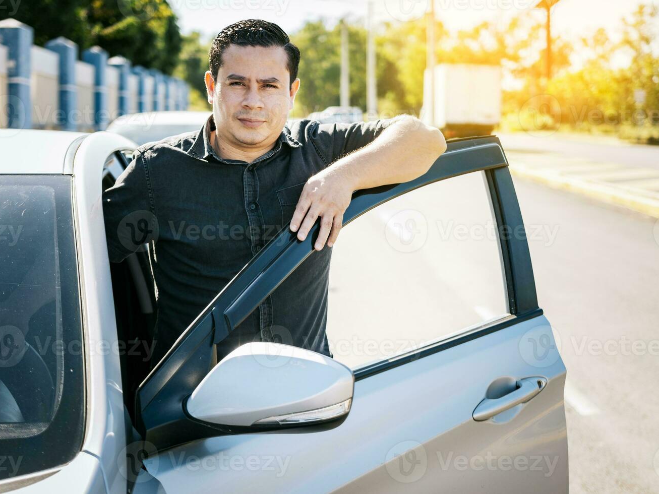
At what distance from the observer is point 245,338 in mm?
1931

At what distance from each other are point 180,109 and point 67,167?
47.2 metres

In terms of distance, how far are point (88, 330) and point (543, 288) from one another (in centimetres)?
615

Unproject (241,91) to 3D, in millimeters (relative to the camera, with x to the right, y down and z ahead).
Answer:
(-280, -491, 2208)

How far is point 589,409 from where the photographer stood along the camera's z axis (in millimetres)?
4118

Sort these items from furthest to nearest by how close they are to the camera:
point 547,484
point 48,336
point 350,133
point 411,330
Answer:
point 411,330
point 350,133
point 547,484
point 48,336

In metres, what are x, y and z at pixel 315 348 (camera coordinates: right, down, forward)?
(-0.04, 0.31, 2.14)

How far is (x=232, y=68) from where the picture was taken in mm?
2217

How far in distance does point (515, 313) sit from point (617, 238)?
870cm

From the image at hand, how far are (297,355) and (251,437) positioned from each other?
0.23m

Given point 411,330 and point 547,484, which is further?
point 411,330

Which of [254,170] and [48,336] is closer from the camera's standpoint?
[48,336]

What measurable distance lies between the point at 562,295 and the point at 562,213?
5.67 m

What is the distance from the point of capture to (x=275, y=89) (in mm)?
2239

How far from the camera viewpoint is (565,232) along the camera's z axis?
10.3 meters

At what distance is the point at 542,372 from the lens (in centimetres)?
192

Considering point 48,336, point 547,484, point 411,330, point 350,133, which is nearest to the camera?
point 48,336

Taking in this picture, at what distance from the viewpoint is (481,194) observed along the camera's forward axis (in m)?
10.1

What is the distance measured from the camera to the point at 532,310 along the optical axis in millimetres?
2064

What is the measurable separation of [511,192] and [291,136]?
728 millimetres

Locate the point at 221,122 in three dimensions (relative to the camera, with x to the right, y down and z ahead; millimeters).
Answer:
(-345, -397, 2213)

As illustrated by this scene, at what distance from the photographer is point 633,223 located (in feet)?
37.1

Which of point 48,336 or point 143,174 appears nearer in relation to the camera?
point 48,336
